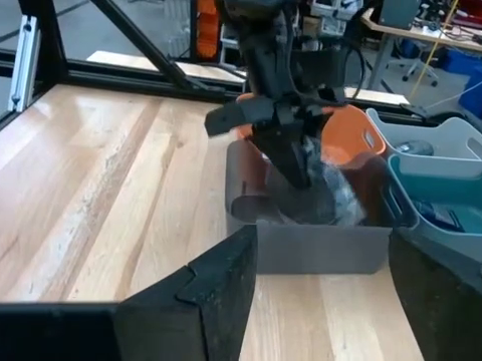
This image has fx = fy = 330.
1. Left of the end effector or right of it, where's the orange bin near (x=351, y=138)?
right
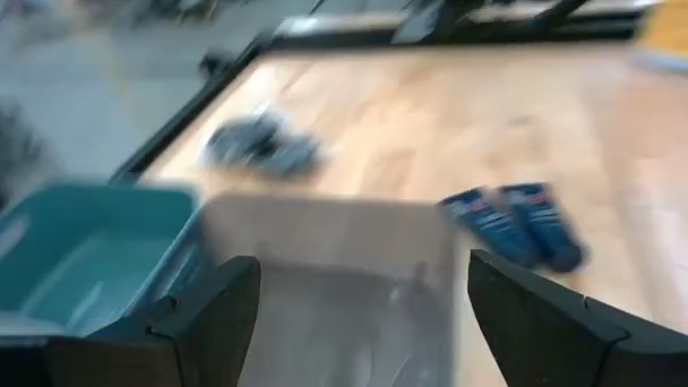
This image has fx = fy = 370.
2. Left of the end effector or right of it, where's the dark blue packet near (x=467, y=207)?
right
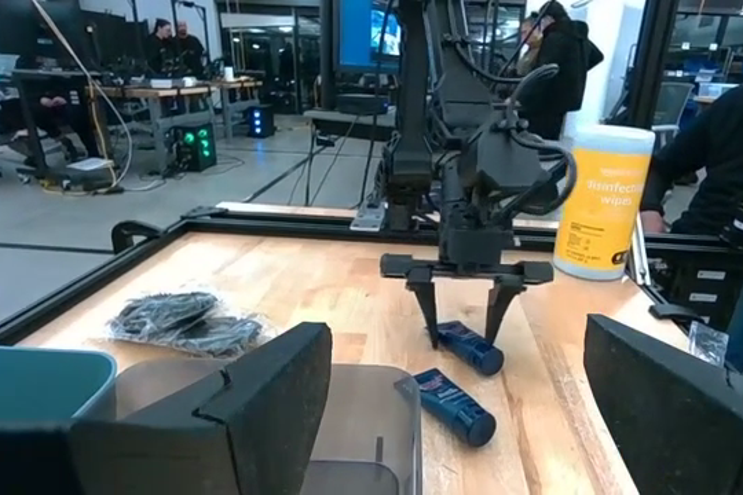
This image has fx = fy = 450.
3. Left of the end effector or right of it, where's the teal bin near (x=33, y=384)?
left
